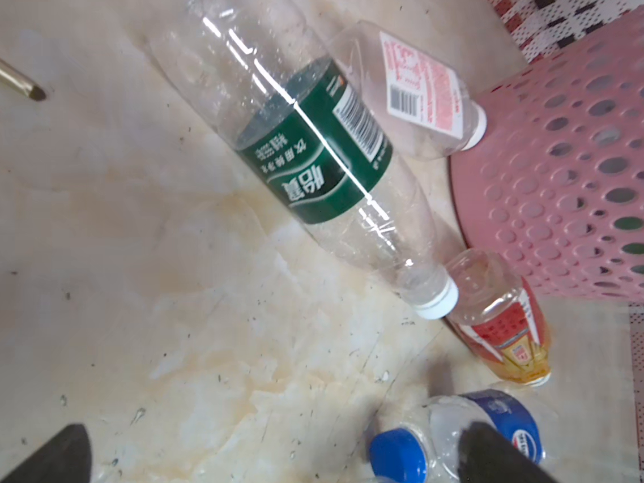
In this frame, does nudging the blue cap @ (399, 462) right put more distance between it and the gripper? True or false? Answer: True
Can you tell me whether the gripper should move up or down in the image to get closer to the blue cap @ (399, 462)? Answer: Down
